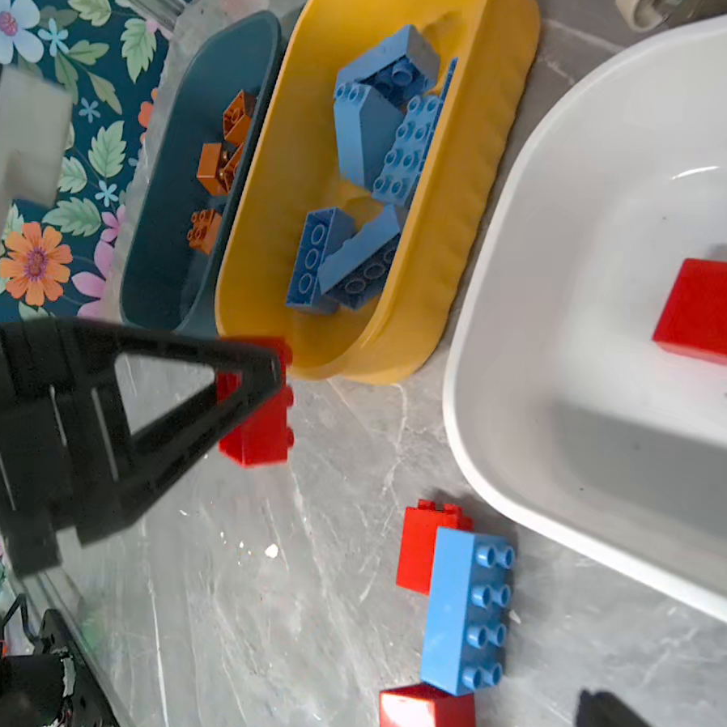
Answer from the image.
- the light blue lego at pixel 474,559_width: 1.5 inches.
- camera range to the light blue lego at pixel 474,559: 9.3 inches.
